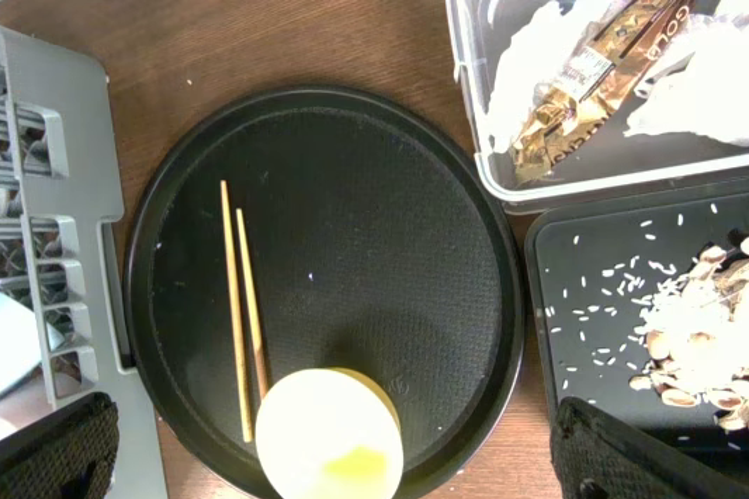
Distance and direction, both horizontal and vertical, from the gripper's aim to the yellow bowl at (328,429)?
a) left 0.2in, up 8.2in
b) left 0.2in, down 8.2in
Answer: b) left 0.2in, down 8.2in
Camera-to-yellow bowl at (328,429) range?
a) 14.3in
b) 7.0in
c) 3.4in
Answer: a) 14.3in
